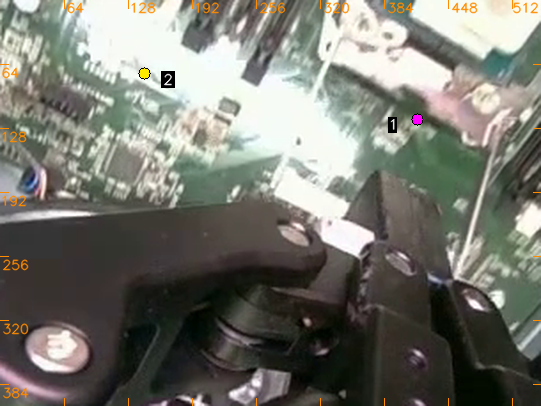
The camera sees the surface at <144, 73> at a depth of 24.6 centimeters.
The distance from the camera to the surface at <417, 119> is 23.9 centimeters.
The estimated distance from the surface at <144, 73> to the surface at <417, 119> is 9.4 centimeters.
